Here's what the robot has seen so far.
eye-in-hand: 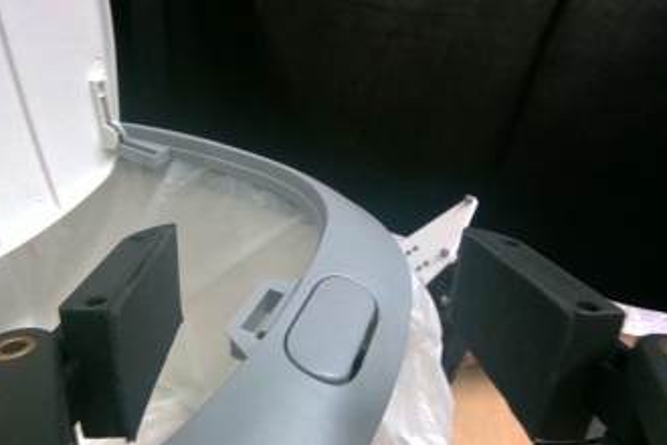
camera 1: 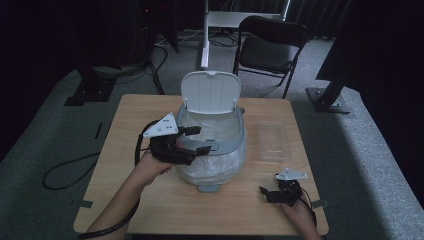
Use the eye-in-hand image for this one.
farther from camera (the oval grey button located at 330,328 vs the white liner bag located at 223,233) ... the white liner bag
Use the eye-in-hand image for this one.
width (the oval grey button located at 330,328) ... 21 mm
